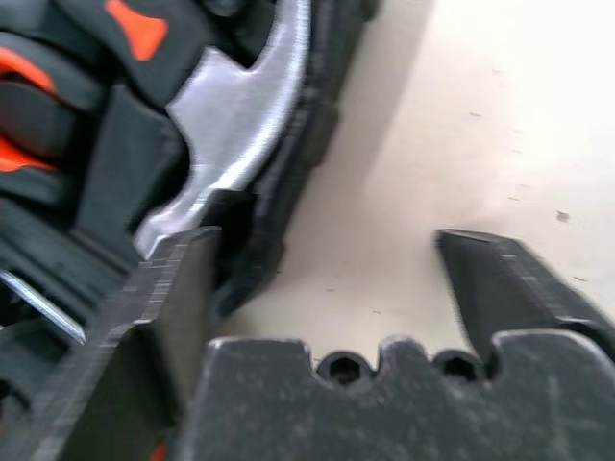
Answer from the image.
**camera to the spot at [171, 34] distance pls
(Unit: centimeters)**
about 11.2 centimeters

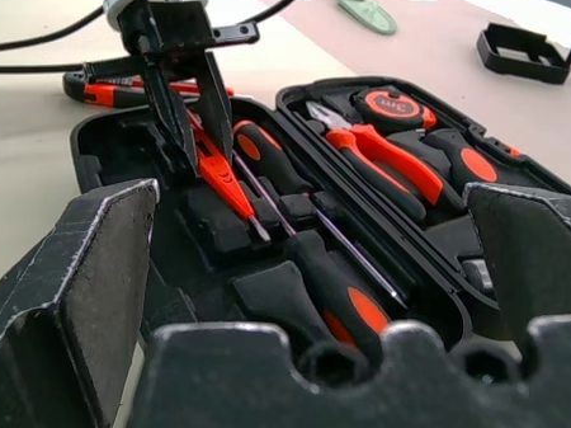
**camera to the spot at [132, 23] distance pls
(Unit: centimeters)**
about 27.9 centimeters

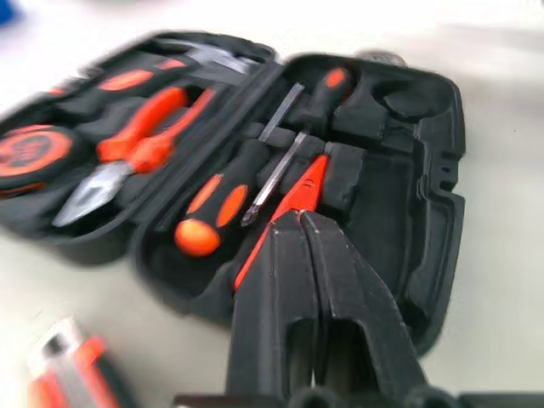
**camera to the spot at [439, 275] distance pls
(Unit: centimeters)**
about 14.4 centimeters

